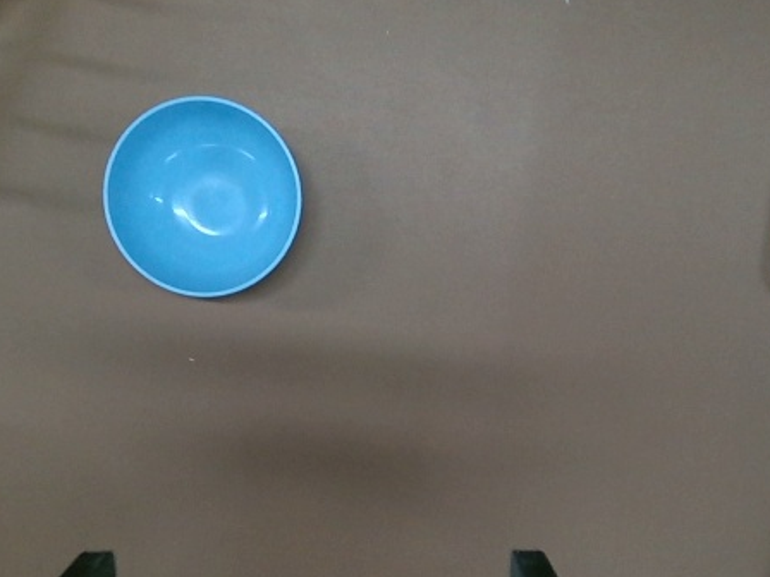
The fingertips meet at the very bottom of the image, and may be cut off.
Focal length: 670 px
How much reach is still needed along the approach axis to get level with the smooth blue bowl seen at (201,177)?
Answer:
Roughly 0.332 m
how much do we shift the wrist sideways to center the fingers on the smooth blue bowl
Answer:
Left by 0.104 m
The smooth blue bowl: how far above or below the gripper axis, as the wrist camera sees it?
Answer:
Up by 0.132 m
